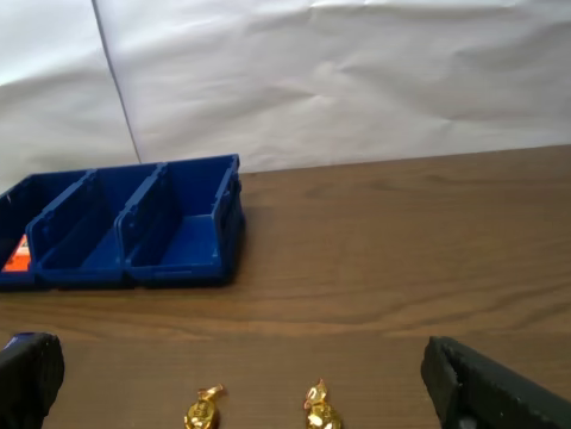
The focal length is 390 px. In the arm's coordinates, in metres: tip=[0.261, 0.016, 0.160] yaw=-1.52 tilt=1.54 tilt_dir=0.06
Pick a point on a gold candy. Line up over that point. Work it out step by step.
Gold candy: pixel (321, 410)
Spot straight below the gripper: below the picture
Offset right in the picture ≈ 0.022 m
Offset up in the picture ≈ 0.089 m
Picture right, in the arm's axes = (cos(yaw), sin(yaw)) = (cos(-1.52), sin(-1.52)) = (0.051, -0.999)
Picture up, in the arm's axes = (-sin(yaw), cos(yaw)) = (0.999, 0.051)
Move = offset right × picture right + offset up × picture up = 0.022 × (0.051, -0.999) + 0.089 × (0.999, 0.051) = (0.090, -0.017) m
New position = tip + move = (0.261, 0.016) + (0.090, -0.017) = (0.351, -0.001) m
Length of the move = √(0.090² + (-0.017)²) = 0.092 m
Lined up to begin with (within 0.02 m)? 0.092 ≥ 0.02, so no
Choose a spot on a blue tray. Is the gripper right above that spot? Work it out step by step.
Blue tray: pixel (136, 224)
Spot straight below the gripper: below the picture
Offset right in the picture ≈ -0.136 m
Offset up in the picture ≈ 0.264 m
Picture right, in the arm's axes = (cos(yaw), sin(yaw)) = (cos(-1.52), sin(-1.52)) = (0.051, -0.999)
Picture up, in the arm's axes = (-sin(yaw), cos(yaw)) = (0.999, 0.051)
Move = offset right × picture right + offset up × picture up = -0.136 × (0.051, -0.999) + 0.264 × (0.999, 0.051) = (0.257, 0.149) m
New position = tip + move = (0.261, 0.016) + (0.257, 0.149) = (0.518, 0.165) m
Length of the move = √(0.257² + 0.149²) = 0.297 m
Lined up (within 0.02 m)? 0.297 ≥ 0.02, so no
